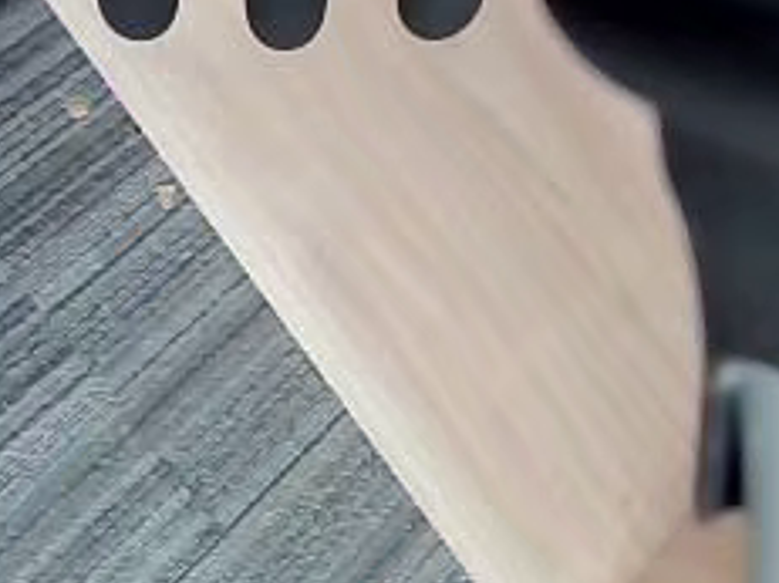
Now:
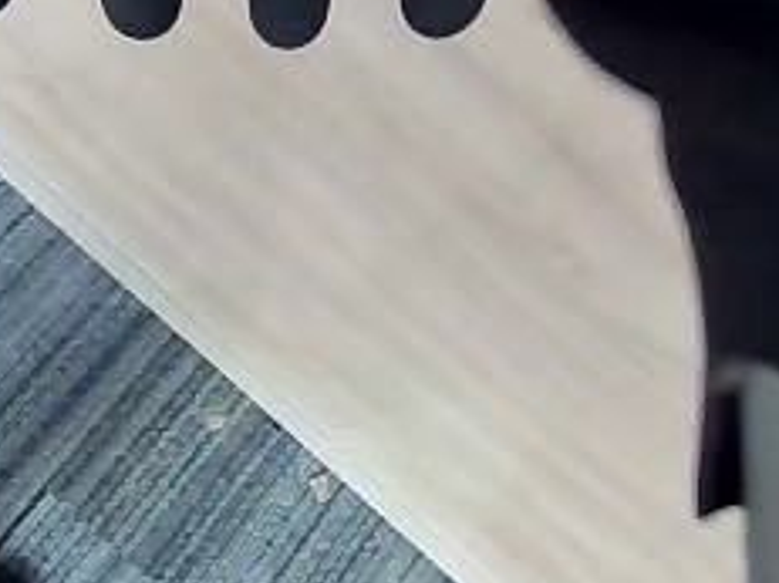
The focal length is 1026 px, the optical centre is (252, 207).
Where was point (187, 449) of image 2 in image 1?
[45, 130]
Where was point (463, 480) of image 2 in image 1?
[301, 205]
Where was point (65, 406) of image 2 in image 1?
out of view
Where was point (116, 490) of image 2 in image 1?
out of view
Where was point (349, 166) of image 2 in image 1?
out of view
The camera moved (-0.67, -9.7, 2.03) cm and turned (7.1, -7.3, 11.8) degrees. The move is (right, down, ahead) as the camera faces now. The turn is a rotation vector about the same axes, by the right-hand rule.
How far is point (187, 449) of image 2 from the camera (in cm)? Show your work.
Match in image 1: (45, 130)
Lens distortion: small
Corrected for the turn = (45, 130) rotated by (-7.1, 7.3, -11.8) degrees = (179, 287)
Parallax in y = 287 − 449 = -162 px
Pixels from centre = 287 − 207 = 80 px
Depth = (focal length × move down − pixels from centre × move ahead) / parallax = (1026 × (-9.7) − 80 × 2.03) / (-162) = (-9952.2 − 162.4) / (-162) = -10114.6 / (-162) = 62.4 cm
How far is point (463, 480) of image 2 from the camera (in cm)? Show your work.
Match in image 1: (301, 205)
Lens distortion: small
Corrected for the turn = (301, 205) rotated by (-7.1, 7.3, -11.8) degrees = (445, 309)
Parallax in y = 309 − 480 = -171 px
Pixels from centre = 309 − 207 = 102 px
Depth = (focal length × move down − pixels from centre × move ahead) / parallax = (1026 × (-9.7) − 102 × 2.03) / (-171) = (-9952.2 − 207.06) / (-171) = -10159.26 / (-171) = 59.4 cm
